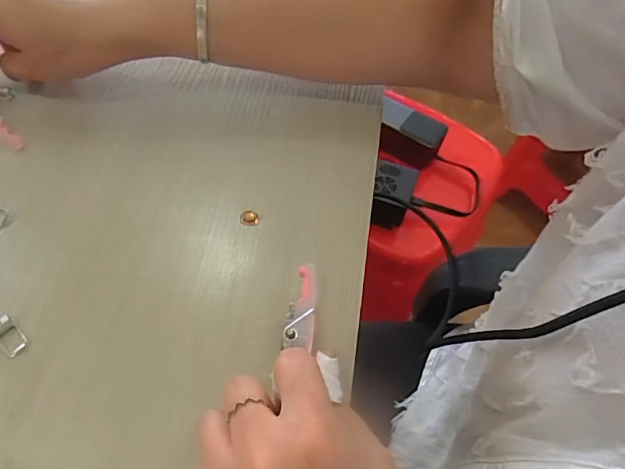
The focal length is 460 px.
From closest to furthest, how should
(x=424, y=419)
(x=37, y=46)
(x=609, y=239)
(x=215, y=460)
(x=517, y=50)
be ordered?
(x=215, y=460)
(x=609, y=239)
(x=517, y=50)
(x=37, y=46)
(x=424, y=419)

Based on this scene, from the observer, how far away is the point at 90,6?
284 mm

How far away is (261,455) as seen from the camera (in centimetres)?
16.2

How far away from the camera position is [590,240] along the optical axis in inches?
9.12

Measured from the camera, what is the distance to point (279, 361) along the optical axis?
0.195 meters

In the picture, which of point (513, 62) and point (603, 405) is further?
point (513, 62)

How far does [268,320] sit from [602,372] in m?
0.155

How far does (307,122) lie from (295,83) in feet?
0.112

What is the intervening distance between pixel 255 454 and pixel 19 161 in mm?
268

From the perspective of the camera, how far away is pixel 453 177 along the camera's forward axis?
69.8 cm

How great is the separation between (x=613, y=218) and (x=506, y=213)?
3.411ft

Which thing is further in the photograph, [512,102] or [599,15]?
[512,102]

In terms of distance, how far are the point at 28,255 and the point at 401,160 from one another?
54.1 cm

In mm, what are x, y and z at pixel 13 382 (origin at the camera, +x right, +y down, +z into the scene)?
(-159, 78, 221)

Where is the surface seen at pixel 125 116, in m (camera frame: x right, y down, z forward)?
(-0.142, -0.088, 0.340)

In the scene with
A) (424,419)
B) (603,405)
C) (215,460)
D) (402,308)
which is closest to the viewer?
(215,460)

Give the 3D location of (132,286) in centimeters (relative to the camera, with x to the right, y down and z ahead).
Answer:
(-10.8, 3.1, 26.2)

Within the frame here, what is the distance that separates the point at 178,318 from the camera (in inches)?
10.01

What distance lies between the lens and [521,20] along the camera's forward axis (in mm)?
255

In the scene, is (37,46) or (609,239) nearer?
(609,239)

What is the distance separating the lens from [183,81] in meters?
0.362

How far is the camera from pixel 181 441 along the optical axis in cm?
21.9
